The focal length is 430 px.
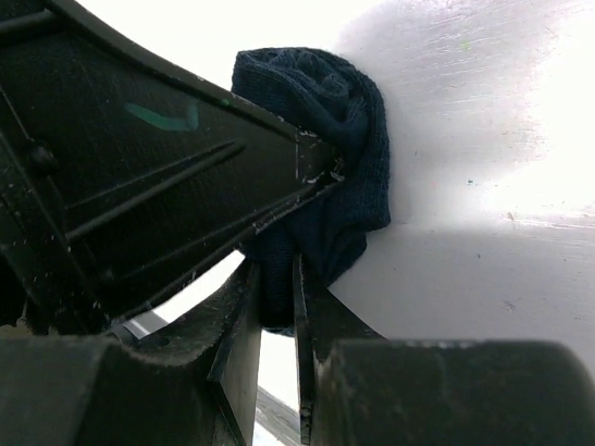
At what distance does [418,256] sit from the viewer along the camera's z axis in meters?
0.113

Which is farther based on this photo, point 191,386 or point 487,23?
point 487,23

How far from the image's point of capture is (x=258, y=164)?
0.372 feet

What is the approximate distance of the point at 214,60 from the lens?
18.7 centimetres

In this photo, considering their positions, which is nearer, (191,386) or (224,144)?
(191,386)

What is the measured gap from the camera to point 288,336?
0.474ft

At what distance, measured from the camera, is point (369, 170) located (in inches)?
4.81

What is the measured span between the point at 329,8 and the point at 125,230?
0.092m

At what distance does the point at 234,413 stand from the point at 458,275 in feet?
0.198

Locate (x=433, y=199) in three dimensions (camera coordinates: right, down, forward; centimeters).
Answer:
(3.4, -0.6, 10.8)

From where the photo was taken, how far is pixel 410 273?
115 mm

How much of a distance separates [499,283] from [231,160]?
7.0cm

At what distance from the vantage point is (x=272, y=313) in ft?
0.435

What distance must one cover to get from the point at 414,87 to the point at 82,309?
0.311 feet

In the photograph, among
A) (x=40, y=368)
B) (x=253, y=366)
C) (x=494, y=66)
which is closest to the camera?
(x=40, y=368)

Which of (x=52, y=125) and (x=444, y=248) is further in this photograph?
(x=444, y=248)

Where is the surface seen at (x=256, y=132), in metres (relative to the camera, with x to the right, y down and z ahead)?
(-0.011, -0.024, 0.112)

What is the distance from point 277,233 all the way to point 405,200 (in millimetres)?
40

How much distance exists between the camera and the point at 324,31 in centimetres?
13.3

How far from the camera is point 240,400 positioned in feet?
0.300

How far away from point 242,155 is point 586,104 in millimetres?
76

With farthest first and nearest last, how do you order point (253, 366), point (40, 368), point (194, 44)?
point (194, 44) > point (253, 366) > point (40, 368)

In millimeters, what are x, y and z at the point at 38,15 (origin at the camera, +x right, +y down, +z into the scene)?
(-49, -39, 79)
